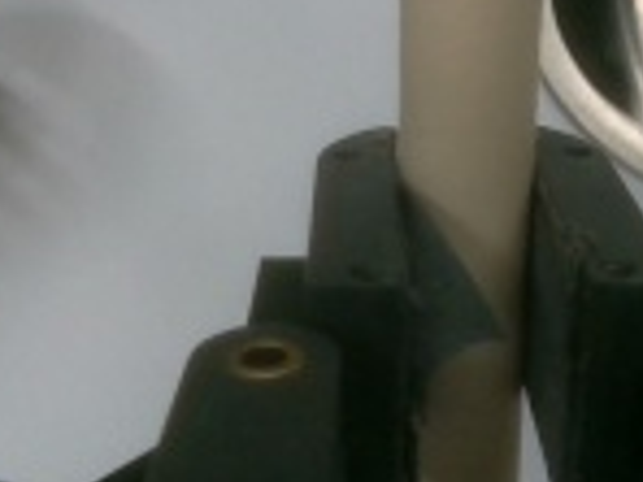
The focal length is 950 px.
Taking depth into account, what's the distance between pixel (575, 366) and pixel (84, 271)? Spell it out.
One hundred eighty-six millimetres.

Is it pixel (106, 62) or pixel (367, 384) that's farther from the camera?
Pixel (106, 62).

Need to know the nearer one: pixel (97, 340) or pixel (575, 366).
Pixel (575, 366).

